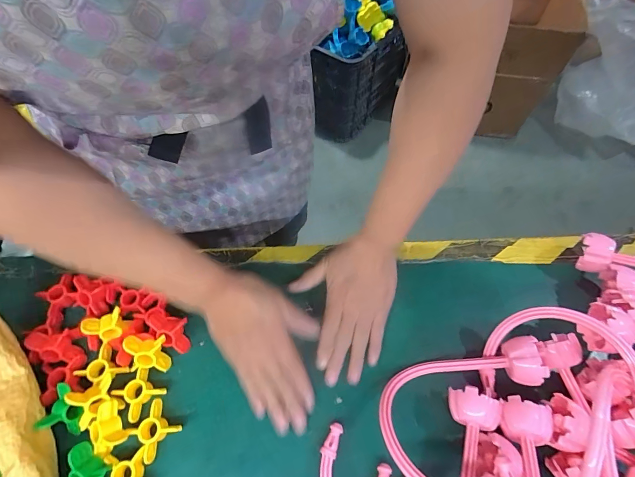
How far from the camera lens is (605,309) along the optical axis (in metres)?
0.345

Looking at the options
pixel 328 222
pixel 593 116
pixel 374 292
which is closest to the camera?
pixel 374 292

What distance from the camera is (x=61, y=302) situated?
0.410m

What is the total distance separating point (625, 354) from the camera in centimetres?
30.9

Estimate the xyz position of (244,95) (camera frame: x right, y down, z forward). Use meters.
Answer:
(-0.060, -0.117, 0.274)

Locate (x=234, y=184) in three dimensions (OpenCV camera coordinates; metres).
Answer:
(-0.140, -0.090, 0.562)

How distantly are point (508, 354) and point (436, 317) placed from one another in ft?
0.282

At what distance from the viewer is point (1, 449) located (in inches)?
11.91

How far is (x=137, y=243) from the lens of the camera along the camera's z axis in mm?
303

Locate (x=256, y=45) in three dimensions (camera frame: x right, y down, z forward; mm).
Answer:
(-39, -124, 215)

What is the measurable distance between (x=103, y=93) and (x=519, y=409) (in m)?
0.442

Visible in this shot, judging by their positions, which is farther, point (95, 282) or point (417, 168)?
point (95, 282)

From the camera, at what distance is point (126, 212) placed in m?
0.300

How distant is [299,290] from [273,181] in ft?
0.781

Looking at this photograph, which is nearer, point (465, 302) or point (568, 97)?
point (465, 302)

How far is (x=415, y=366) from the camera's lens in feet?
1.241

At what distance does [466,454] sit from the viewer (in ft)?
1.044

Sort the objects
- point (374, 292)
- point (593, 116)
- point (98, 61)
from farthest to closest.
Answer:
1. point (593, 116)
2. point (374, 292)
3. point (98, 61)

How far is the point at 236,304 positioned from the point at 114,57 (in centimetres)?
24.1

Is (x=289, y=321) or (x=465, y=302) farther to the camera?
(x=465, y=302)

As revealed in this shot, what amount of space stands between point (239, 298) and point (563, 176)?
5.711 ft

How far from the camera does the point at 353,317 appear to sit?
0.393 meters

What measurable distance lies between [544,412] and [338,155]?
4.194ft
